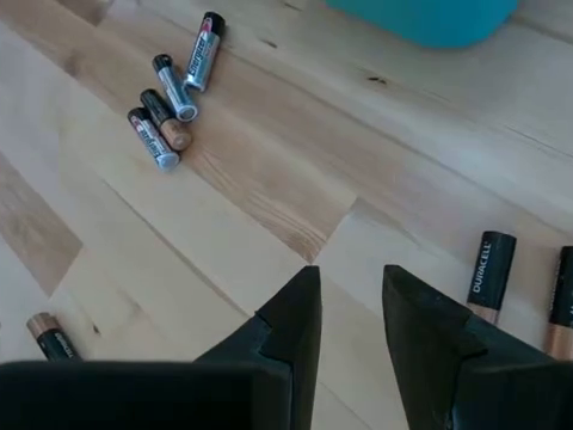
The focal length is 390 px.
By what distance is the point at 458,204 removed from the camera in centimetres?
17.8

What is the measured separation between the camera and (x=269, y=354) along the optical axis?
2.36 inches

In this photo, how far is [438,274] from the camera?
0.578ft

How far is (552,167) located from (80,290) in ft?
0.95

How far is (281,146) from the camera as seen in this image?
225 millimetres

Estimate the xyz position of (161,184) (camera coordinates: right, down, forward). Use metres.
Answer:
(-0.081, -0.020, 0.258)

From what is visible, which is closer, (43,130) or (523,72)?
(523,72)

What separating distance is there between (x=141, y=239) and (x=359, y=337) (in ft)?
0.50

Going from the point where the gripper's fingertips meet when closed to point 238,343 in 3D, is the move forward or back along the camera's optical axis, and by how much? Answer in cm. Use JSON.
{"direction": "back", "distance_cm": 4.4}

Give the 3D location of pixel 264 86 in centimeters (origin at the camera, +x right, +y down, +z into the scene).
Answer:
(-1.3, -7.9, 23.9)

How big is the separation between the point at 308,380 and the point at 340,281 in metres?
0.12

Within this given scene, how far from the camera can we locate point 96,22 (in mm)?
320

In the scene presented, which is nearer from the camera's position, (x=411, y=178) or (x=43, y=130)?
(x=411, y=178)

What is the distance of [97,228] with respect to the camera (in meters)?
0.27

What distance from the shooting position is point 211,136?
0.813ft

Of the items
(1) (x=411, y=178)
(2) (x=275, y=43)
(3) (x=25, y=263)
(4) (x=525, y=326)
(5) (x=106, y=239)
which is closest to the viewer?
(4) (x=525, y=326)

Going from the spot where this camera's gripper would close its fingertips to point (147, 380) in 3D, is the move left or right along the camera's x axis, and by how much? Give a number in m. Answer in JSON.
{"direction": "left", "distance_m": 0.030}

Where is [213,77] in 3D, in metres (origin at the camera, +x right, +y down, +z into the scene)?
(-0.048, -0.091, 0.257)

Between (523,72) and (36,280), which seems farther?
(36,280)

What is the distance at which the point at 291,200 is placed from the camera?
21.6 centimetres

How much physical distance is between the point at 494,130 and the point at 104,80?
275mm

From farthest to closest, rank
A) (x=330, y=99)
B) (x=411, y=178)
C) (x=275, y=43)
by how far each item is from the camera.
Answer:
(x=275, y=43) → (x=330, y=99) → (x=411, y=178)

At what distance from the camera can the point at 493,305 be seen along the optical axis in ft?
0.51

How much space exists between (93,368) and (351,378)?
0.17m

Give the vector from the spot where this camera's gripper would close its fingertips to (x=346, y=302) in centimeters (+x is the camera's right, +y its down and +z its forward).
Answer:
(1.3, 2.4, 8.3)

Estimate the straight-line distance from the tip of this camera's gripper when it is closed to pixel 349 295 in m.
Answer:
0.09

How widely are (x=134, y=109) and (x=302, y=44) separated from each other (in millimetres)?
120
